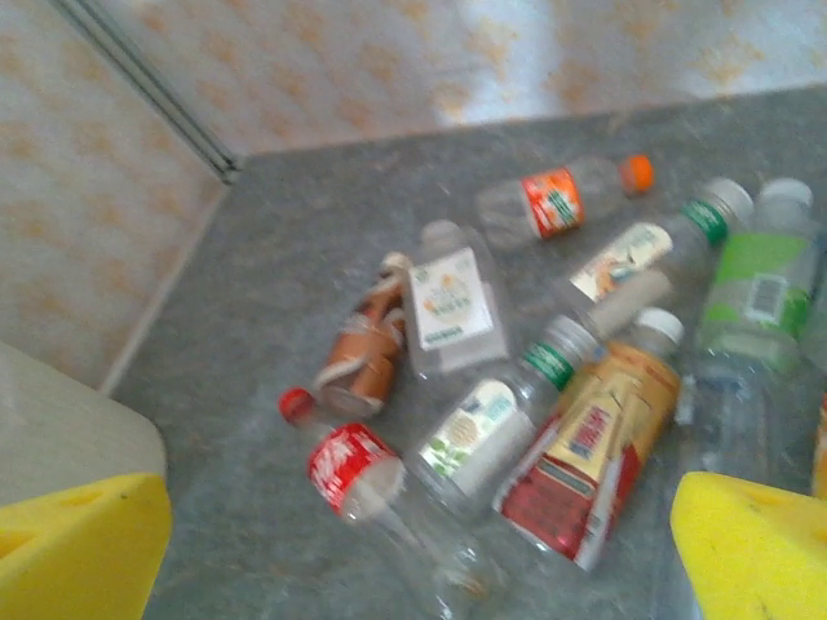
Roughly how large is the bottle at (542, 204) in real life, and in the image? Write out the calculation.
Physical size ≈ 15.4 cm
Opposite edges: (483, 224), (651, 168)
Size in pixels = √((651 - 483)² + (224 - 168)²) = 177 px
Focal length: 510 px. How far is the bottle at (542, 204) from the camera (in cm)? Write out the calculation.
Depth = focal length × physical size / size in pixels = 510 × 15.4 / 177 = 44.4 cm
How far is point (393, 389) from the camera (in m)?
0.460
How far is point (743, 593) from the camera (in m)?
0.075
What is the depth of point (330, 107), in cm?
67.5
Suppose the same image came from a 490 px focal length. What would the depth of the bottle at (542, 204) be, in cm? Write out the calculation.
Depth = focal length × physical size / size in pixels = 490 × 15.4 / 177 = 42.6 cm
